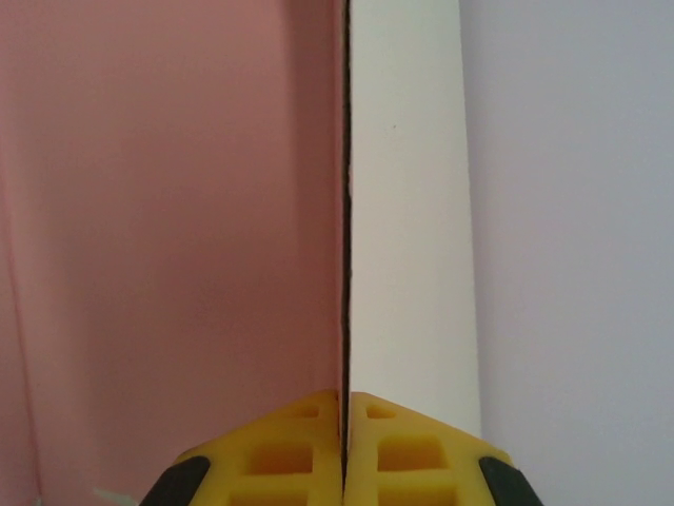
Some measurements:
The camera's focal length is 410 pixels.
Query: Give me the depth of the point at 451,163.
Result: ~41.4 cm
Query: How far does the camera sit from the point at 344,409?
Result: ~7.9 cm
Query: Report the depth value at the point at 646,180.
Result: ~39.6 cm
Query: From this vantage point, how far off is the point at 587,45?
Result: ~39.4 cm
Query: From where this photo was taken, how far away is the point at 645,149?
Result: ~38.9 cm
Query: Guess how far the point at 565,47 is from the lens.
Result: ~40.5 cm
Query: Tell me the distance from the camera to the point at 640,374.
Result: ~44.7 cm
